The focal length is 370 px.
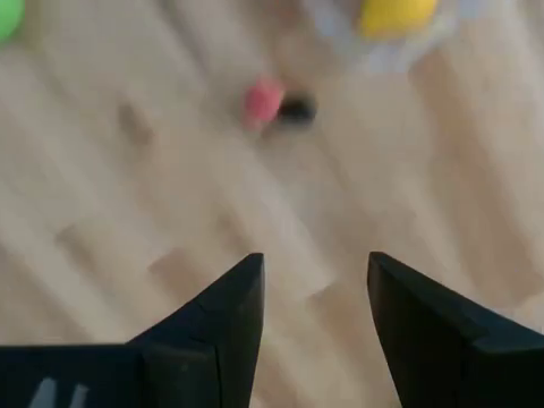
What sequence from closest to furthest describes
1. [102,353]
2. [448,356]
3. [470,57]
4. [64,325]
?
[102,353]
[448,356]
[470,57]
[64,325]

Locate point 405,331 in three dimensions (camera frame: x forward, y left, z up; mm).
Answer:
(79, -29, -28)

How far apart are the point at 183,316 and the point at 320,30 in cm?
24.9

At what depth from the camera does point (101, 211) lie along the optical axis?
0.30m

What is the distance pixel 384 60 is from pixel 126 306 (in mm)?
298

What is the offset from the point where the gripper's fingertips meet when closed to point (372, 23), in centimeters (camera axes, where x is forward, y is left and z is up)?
(12.9, -5.1, 13.7)

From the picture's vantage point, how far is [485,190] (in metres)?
0.30

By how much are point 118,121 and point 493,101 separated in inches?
11.33

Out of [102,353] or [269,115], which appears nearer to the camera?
[102,353]

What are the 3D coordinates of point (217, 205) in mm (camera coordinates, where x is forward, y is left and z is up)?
(302, 44, -1)

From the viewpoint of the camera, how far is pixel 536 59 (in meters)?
0.27

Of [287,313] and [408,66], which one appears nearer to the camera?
[408,66]

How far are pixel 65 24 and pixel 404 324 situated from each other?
0.30 metres

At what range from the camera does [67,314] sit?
334 millimetres

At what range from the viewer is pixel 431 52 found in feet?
0.87

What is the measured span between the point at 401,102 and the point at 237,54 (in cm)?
12.8

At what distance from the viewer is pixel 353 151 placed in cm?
28.8

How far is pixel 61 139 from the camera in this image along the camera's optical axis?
0.29 metres

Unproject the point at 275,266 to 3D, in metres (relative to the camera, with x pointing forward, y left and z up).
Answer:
(0.318, -0.004, -0.054)

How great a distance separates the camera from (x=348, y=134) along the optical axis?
0.28 meters

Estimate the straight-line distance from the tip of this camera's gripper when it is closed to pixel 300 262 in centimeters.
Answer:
21.1

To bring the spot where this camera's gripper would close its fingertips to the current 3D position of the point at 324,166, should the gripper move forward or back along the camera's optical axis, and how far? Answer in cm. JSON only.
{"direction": "forward", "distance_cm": 18.3}

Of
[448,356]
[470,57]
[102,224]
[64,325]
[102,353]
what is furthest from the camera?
[64,325]

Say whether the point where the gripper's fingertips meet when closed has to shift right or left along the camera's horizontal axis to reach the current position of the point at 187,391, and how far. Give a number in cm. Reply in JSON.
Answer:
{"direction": "left", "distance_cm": 2.5}

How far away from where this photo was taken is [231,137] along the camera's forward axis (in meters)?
0.29

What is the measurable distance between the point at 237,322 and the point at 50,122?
0.923ft

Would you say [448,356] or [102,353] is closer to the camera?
[102,353]
